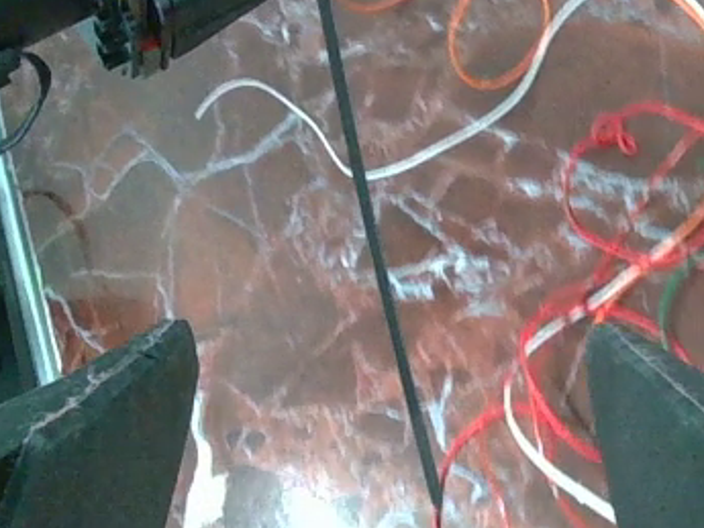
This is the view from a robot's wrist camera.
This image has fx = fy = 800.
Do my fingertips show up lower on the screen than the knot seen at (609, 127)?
yes
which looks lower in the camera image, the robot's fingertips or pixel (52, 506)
pixel (52, 506)
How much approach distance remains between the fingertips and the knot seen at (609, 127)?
about 181 mm
